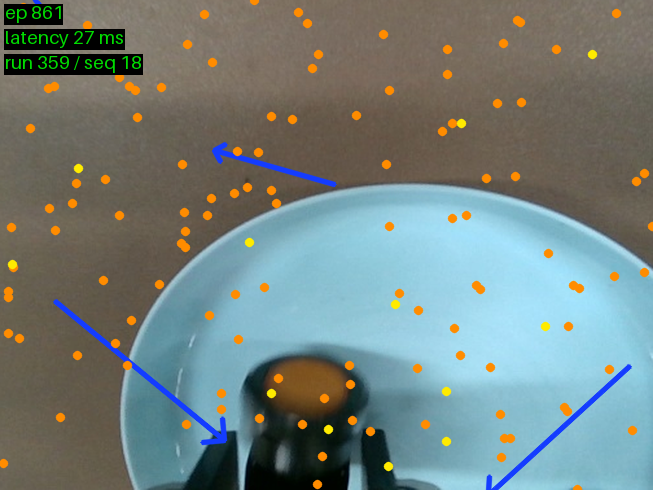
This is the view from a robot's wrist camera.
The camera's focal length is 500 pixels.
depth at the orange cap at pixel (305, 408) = 0.137 metres
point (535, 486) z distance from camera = 0.160 metres
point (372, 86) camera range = 0.135 metres
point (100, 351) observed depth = 0.177 metres
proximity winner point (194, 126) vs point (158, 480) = point (194, 126)
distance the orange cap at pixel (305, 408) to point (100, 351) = 0.085 metres
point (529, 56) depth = 0.126 metres
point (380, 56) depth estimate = 0.132 metres
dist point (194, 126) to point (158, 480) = 0.121 metres
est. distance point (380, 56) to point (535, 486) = 0.142 metres
